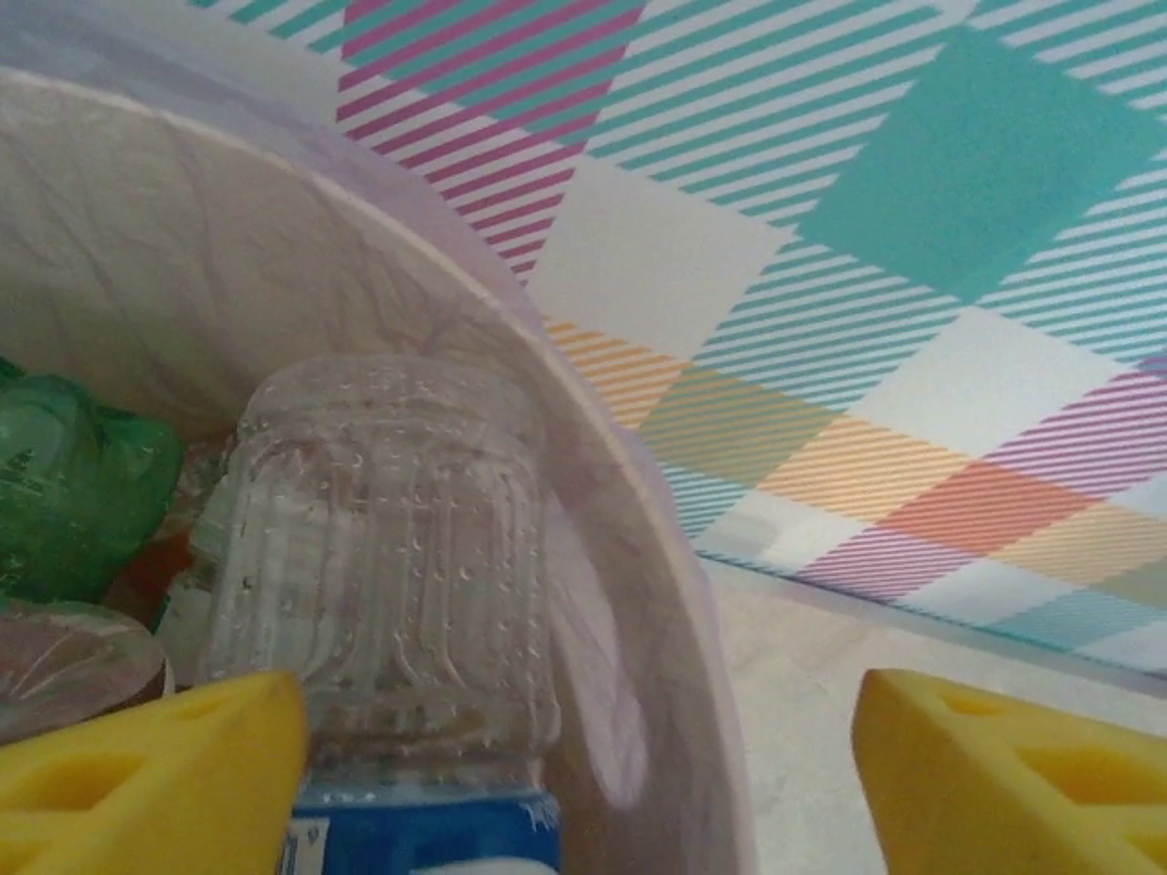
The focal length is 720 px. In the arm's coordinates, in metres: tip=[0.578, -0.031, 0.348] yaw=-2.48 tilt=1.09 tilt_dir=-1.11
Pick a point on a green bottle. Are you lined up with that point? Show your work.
Green bottle: pixel (73, 474)
Going straight down, the gripper lands at: (513, 753)
Offset right in the image: about -0.089 m
Offset up in the image: about 0.058 m
Image right, in the arm's axes = (cos(yaw), sin(yaw)) = (cos(-2.48), sin(-2.48)) = (-0.789, -0.614)
Image up, in the arm's axes = (-sin(yaw), cos(yaw)) = (0.614, -0.789)
Move = offset right * image right + offset up * image up = -0.089 * (-0.789, -0.614) + 0.058 * (0.614, -0.789) = (0.106, 0.009) m
Goal = tip + move = (0.578, -0.031) + (0.106, 0.009) = (0.684, -0.022) m
Distance to move = sqrt(0.106^2 + 0.009^2) = 0.106 m
Lined up (within 0.02 m)? 0.106 >= 0.02, so no
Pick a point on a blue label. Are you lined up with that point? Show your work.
Blue label: pixel (431, 832)
Going straight down, the gripper lands at: (513, 753)
Offset right in the image: about -0.013 m
Offset up in the image: about -0.012 m
Image right, in the arm's axes = (cos(yaw), sin(yaw)) = (cos(-2.48), sin(-2.48)) = (-0.789, -0.614)
Image up, in the arm's axes = (-sin(yaw), cos(yaw)) = (0.614, -0.789)
Move = offset right * image right + offset up * image up = -0.013 * (-0.789, -0.614) + (-0.012) * (0.614, -0.789) = (0.003, 0.017) m
Goal = tip + move = (0.578, -0.031) + (0.003, 0.017) = (0.581, -0.014) m
Distance to move = sqrt(0.003^2 + 0.017^2) = 0.017 m
Lined up (within 0.02 m)? 0.017 < 0.02, so yes
